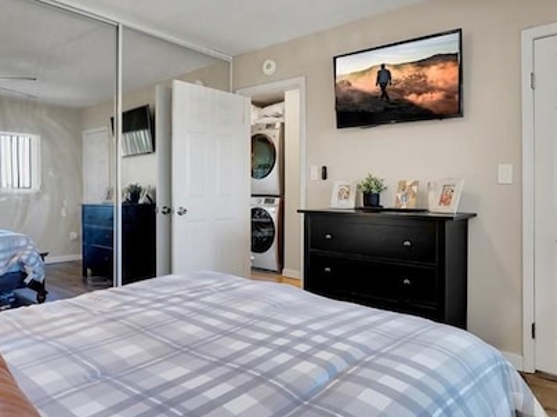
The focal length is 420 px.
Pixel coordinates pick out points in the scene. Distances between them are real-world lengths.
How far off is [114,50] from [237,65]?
1.24 meters

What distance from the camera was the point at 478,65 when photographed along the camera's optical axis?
266 cm

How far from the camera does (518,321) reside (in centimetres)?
255

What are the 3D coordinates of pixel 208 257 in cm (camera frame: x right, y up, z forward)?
(-60, -42, 375)

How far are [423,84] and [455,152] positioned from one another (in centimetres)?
53

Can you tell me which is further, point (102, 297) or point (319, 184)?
point (319, 184)

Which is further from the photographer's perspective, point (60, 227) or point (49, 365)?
point (60, 227)

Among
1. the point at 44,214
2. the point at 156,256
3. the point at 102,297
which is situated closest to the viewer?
the point at 102,297

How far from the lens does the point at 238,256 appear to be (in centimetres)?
403

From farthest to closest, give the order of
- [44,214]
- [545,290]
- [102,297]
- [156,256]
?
[156,256], [44,214], [545,290], [102,297]

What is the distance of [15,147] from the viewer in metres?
2.89

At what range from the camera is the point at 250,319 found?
4.39 ft

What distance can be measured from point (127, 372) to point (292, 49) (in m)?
3.30

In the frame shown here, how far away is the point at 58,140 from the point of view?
309 centimetres

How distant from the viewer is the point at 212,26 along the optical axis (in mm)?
3489

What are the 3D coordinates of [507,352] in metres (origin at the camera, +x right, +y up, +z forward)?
(1.45, -0.91, 2.58)

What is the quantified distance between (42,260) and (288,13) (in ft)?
8.25

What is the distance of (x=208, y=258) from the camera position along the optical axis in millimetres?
3746

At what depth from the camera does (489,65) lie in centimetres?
261

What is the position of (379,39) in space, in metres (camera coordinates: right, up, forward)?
(0.78, 1.29, 3.14)

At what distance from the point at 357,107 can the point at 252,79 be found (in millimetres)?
1281

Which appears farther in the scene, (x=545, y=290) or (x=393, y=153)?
(x=393, y=153)

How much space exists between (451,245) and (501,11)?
4.98 ft
